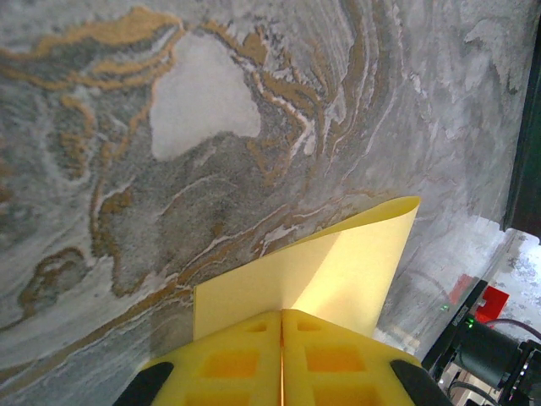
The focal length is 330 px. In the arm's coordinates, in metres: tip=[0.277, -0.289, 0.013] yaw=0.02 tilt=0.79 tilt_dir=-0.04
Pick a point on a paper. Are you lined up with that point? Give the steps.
Paper: pixel (333, 275)
Where the gripper would land if lowered straight down: (274, 324)
Error right in the picture ≈ 0.027 m
Error up in the picture ≈ 0.001 m
Picture right, in the arm's axes = (cos(yaw), sin(yaw)) = (cos(0.02), sin(0.02)) = (1.000, 0.020)
Picture up, in the arm's axes = (-sin(yaw), cos(yaw)) = (-0.020, 1.000)
Move = error right × picture right + error up × picture up = 0.027 × (1.000, 0.020) + 0.001 × (-0.020, 1.000) = (0.027, 0.002) m
Goal = tip + move = (0.277, -0.289) + (0.027, 0.002) = (0.304, -0.287) m
Distance to move = √(0.027² + 0.002²) = 0.027 m
Lined up (within 0.02 m)? 0.027 ≥ 0.02, so no
